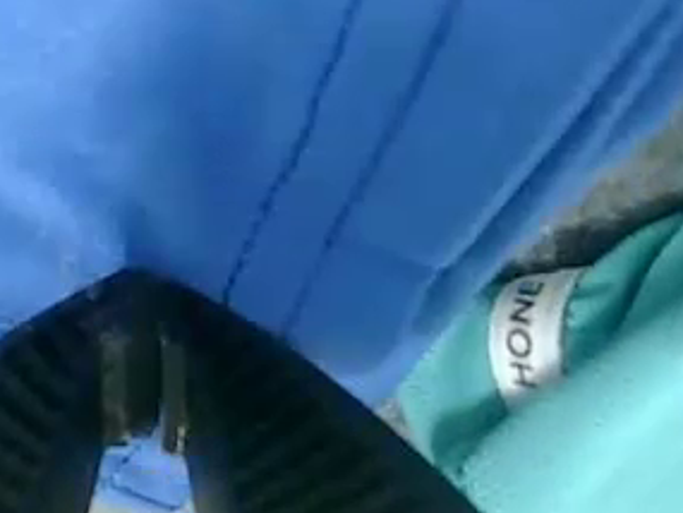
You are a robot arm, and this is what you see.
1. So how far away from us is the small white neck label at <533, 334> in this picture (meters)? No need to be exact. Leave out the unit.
0.13
